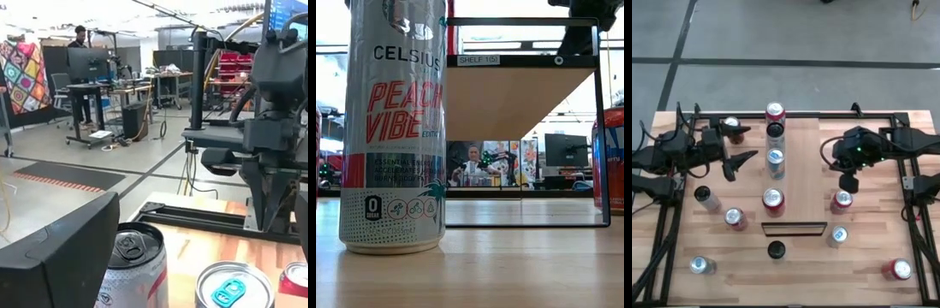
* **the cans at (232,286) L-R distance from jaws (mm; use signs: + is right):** 25
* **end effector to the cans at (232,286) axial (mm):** 47
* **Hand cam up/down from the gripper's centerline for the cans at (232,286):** down
